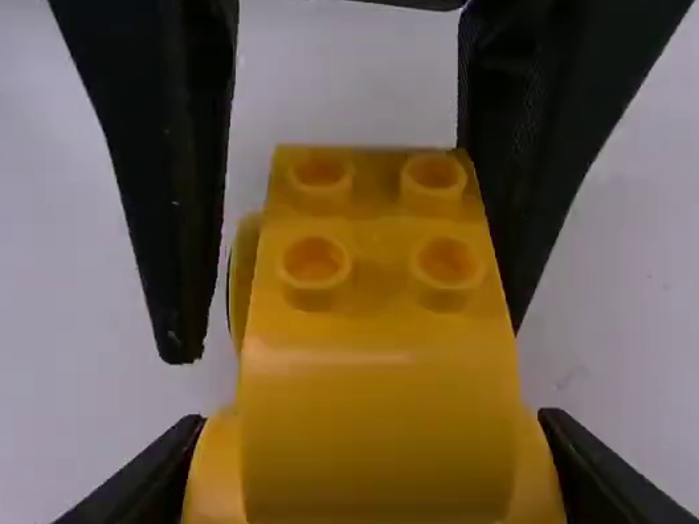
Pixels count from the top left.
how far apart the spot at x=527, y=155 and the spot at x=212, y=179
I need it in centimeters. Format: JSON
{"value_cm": 5.2}

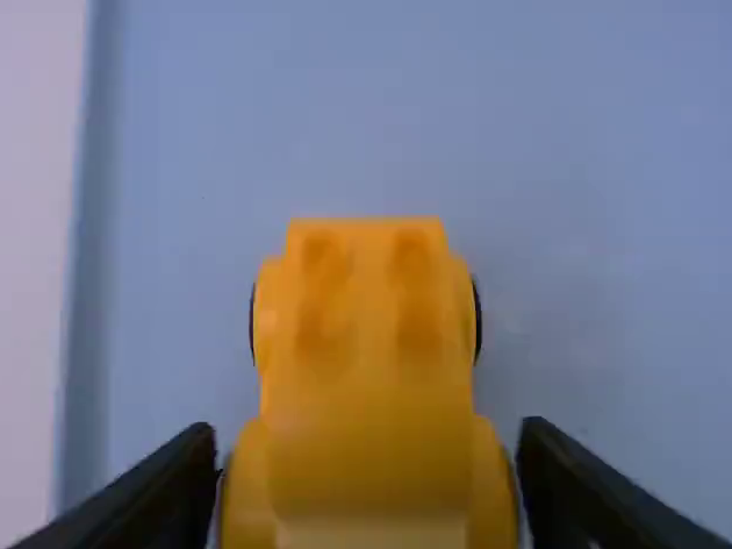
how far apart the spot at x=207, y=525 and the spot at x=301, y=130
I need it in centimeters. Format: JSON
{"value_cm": 12.9}

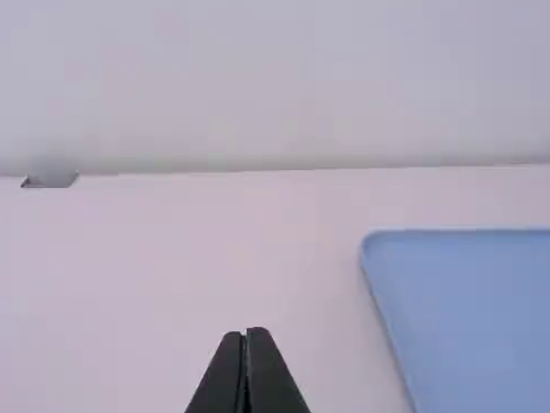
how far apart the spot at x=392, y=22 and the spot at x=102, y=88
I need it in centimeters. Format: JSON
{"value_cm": 35.9}

